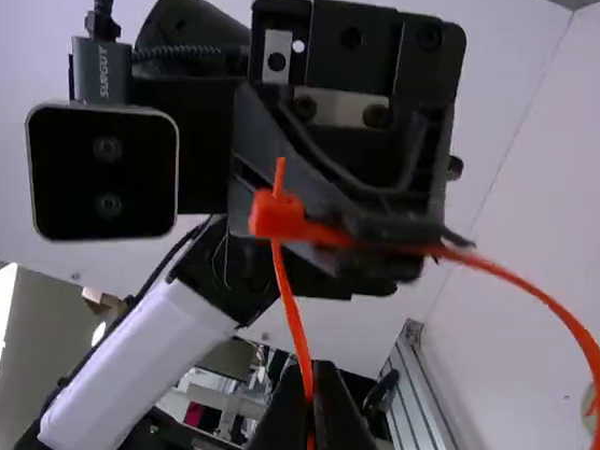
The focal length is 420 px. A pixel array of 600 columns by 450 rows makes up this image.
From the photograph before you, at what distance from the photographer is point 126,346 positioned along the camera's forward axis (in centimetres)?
27.3

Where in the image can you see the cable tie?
(295, 312)

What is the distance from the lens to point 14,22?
0.714 m

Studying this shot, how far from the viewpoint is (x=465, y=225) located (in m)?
0.795

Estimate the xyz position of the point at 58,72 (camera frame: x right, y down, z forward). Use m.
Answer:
(-0.415, -0.262, 0.732)

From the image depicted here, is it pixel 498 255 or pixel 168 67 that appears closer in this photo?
pixel 168 67

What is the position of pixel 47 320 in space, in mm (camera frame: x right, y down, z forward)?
(-1815, 687, 3044)

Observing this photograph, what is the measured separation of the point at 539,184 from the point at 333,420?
678 millimetres

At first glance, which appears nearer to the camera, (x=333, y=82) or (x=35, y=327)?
(x=333, y=82)

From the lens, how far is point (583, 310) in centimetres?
47.1

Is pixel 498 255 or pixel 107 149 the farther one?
pixel 498 255

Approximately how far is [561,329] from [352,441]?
0.540 meters

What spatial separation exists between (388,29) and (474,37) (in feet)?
2.259

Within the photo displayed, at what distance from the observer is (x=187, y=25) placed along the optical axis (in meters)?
0.199

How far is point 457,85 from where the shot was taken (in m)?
0.130

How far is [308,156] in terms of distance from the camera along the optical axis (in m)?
0.095

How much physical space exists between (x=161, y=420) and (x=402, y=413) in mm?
494

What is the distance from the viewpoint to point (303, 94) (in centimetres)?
12.4
